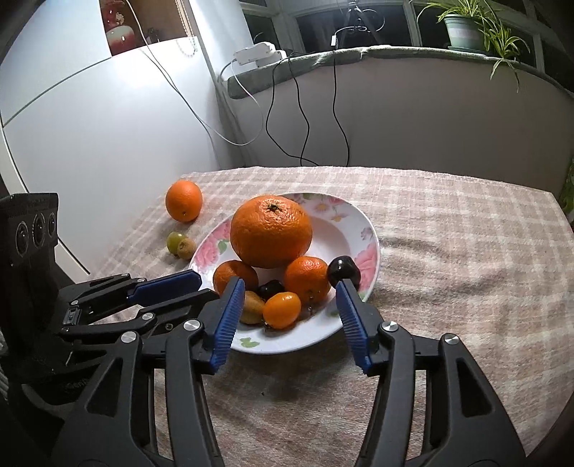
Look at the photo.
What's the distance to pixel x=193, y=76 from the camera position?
0.506 m.
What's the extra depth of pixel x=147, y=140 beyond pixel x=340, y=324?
0.308 m.
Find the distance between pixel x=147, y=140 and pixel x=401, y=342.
0.594 m.
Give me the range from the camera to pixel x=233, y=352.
0.156 m.
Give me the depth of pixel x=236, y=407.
0.119 m.
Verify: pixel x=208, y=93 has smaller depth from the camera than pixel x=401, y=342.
No.
